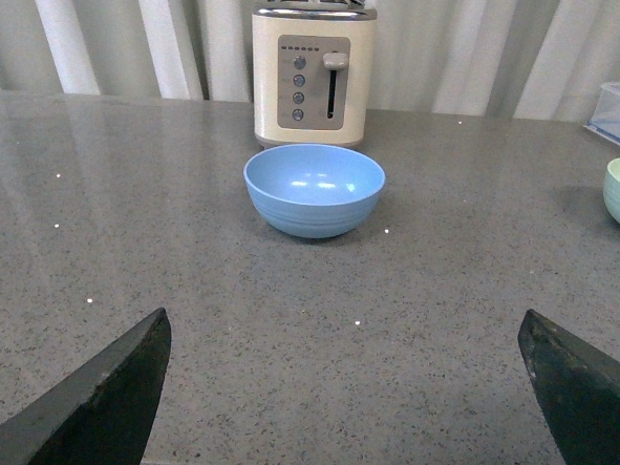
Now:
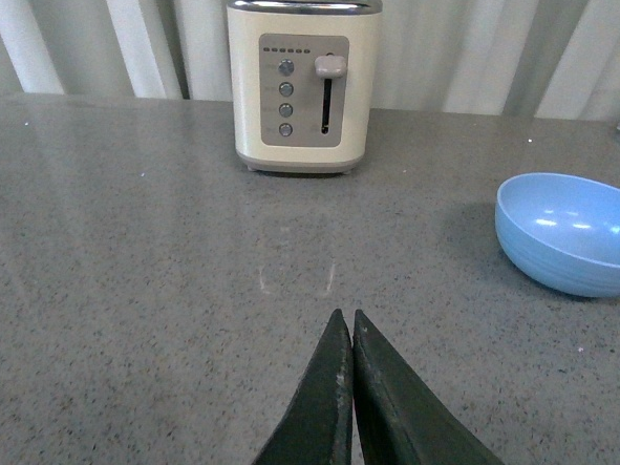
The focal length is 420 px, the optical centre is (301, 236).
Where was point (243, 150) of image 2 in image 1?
[261, 133]
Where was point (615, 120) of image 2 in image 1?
[582, 120]
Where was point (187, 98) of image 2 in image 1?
[207, 99]
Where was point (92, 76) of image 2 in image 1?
[125, 79]
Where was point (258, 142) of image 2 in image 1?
[274, 125]
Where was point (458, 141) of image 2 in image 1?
[445, 134]
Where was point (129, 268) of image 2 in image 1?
[173, 215]
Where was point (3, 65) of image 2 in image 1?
[47, 70]
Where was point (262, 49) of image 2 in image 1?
[280, 47]
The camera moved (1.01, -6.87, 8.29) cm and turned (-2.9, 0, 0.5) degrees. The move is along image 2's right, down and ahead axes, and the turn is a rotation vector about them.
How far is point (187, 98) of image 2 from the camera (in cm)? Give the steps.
In image 1: (207, 99)
Lens distortion: small
Without the rotation = (207, 99) rotated by (2.9, 0, -0.5) degrees = (204, 76)
Shift in y = 76 - 98 = -22 px
Pixels from centre = 76 - 236 = -160 px
Depth = (focal length * move down - pixels from centre * move ahead) / shift = (420 * (-6.87) - (-160) * 8.29) / (-22) = (-2885.4 - (-1326.4)) / (-22) = -1559 / (-22) = 70.9 cm
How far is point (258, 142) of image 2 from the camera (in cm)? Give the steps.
In image 1: (274, 125)
Lens distortion: small
Without the rotation = (274, 125) rotated by (2.9, 0, -0.5) degrees = (273, 102)
Shift in y = 102 - 142 = -40 px
Pixels from centre = 102 - 236 = -134 px
Depth = (focal length * move down - pixels from centre * move ahead) / shift = (420 * (-6.87) - (-134) * 8.29) / (-40) = (-2885.4 - (-1110.86)) / (-40) = -1774.54 / (-40) = 44.4 cm
